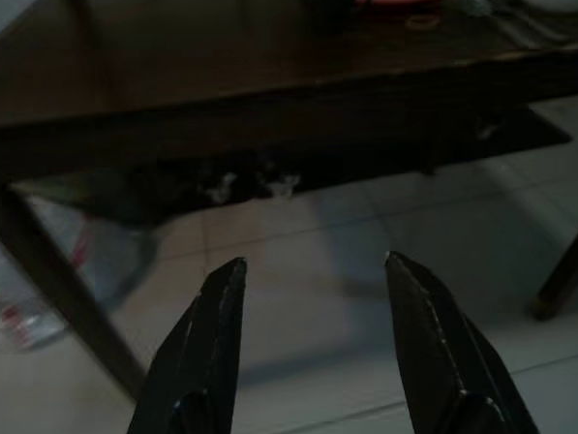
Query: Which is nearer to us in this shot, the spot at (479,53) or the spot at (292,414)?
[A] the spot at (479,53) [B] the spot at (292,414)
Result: [A] the spot at (479,53)
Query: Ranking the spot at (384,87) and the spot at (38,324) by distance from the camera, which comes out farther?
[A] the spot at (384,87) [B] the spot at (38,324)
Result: [B] the spot at (38,324)
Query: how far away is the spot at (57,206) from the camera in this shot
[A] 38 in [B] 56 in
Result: [A] 38 in
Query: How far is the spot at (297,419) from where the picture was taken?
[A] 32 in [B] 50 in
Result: [A] 32 in
